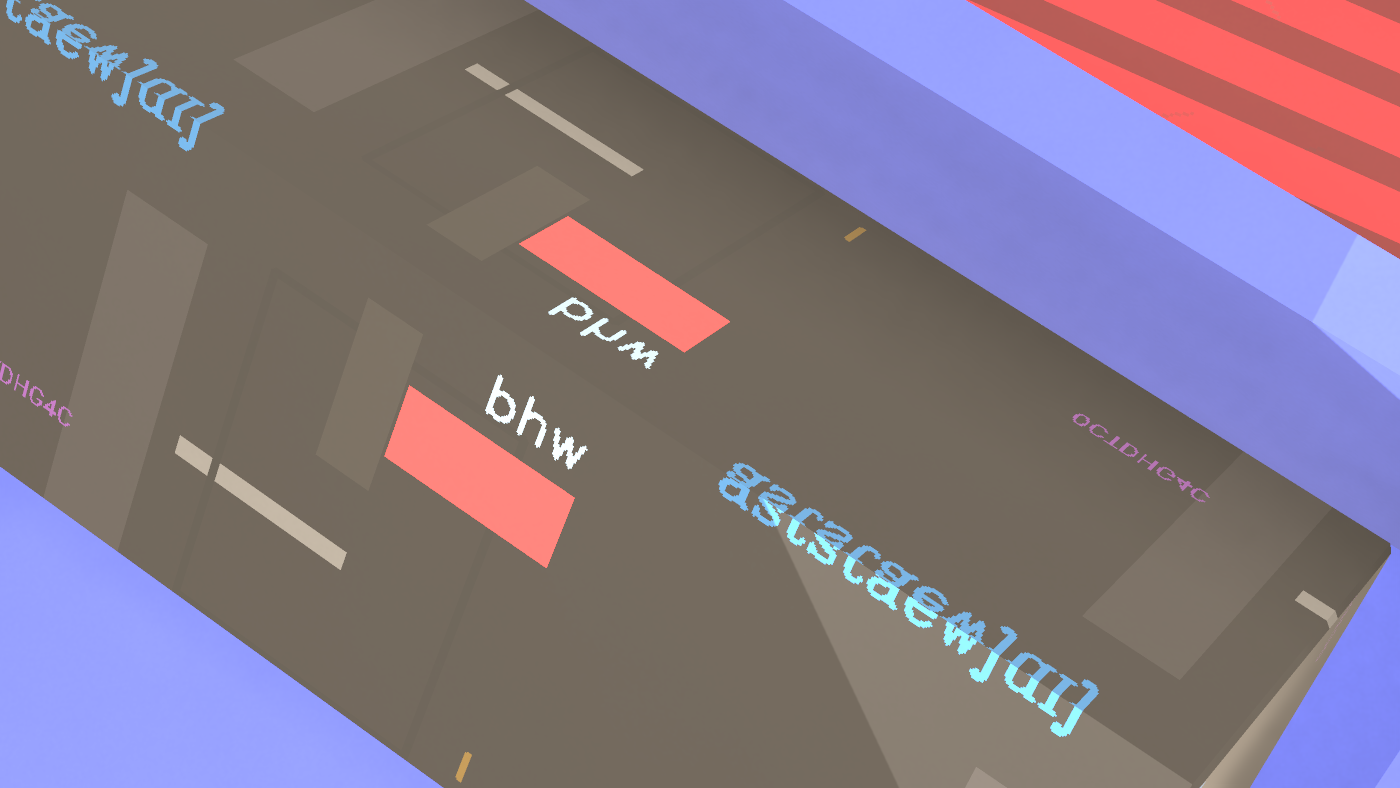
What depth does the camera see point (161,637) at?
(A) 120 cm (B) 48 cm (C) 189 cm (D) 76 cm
B
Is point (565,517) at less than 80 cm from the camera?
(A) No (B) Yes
B
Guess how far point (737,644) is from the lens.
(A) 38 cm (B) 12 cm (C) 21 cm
A
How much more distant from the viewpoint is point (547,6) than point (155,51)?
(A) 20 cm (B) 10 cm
B
